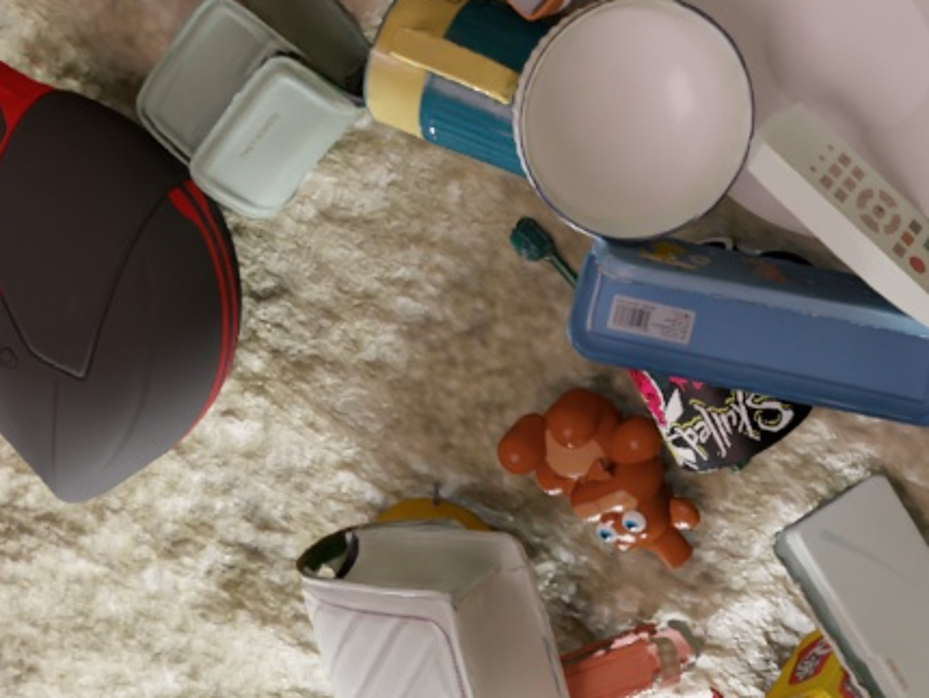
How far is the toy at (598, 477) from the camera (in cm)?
114.9
